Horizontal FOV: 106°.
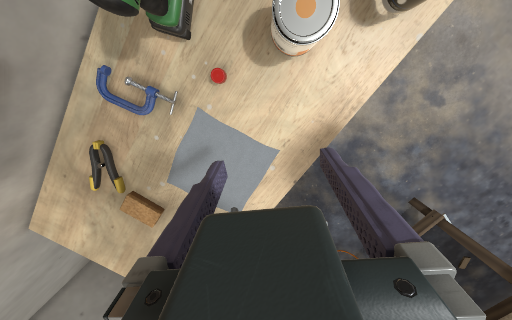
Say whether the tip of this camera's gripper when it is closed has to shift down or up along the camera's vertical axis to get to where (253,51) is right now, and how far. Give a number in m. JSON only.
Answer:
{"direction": "up", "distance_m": 0.250}

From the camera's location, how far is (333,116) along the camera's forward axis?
1.575ft

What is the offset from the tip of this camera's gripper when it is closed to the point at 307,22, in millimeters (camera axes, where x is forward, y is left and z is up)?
(150, -71, 228)

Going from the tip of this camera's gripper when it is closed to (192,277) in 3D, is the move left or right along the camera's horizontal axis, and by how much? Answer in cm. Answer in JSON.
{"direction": "left", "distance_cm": 2.5}

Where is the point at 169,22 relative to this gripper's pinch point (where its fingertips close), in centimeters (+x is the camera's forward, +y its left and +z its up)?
(20.8, 18.1, 26.9)

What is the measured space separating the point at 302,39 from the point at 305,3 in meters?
0.050

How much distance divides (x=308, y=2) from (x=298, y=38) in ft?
0.168

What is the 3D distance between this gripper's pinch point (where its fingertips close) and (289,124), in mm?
345

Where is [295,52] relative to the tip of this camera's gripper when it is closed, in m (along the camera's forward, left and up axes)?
(0.230, -0.067, 0.223)

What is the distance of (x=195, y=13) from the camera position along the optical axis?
1.392 ft

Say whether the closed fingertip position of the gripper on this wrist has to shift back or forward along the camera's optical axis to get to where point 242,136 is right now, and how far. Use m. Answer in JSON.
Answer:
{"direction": "forward", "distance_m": 0.340}

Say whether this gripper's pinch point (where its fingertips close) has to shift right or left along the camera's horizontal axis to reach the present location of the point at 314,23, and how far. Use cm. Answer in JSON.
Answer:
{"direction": "right", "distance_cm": 8.2}

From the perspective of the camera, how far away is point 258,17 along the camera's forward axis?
420 millimetres

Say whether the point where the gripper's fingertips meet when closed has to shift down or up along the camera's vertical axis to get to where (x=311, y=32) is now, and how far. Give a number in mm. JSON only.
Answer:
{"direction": "up", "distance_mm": 214}

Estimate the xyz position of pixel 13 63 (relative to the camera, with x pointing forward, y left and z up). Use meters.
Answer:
(0.359, 0.448, 0.178)

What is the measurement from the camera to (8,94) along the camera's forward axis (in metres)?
0.381

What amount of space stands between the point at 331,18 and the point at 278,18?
8.5 cm

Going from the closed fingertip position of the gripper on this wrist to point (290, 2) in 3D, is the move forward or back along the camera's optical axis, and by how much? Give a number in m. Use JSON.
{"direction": "forward", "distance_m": 0.142}

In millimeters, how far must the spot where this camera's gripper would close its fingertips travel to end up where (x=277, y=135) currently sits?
345

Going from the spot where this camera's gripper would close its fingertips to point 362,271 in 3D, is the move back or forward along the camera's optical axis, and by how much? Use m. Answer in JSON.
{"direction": "back", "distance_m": 0.115}
